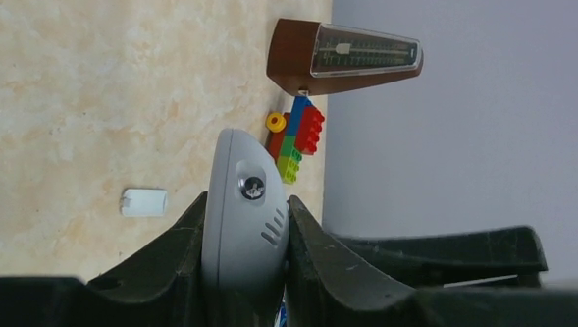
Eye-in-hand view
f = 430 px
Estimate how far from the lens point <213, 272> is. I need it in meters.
0.095 meters
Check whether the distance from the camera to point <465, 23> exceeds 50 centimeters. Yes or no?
Yes
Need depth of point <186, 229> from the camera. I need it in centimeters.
10.6 centimeters
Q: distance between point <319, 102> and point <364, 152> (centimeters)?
15.6 centimeters
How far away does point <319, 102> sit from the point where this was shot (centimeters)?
79.8 centimeters
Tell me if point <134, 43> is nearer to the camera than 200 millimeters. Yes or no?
No
